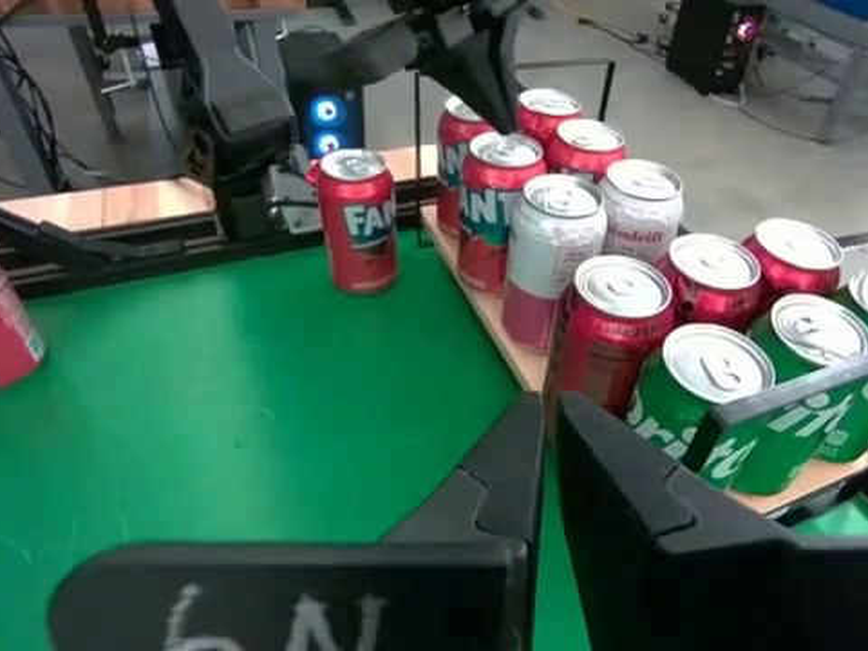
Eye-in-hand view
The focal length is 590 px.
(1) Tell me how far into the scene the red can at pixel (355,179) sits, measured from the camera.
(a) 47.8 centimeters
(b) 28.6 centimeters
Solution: (a) 47.8 centimeters
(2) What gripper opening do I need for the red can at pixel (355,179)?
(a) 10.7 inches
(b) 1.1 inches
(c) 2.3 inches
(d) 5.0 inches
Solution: (c) 2.3 inches
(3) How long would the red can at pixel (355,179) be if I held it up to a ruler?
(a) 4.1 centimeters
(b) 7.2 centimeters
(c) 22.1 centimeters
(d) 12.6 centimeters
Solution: (d) 12.6 centimeters
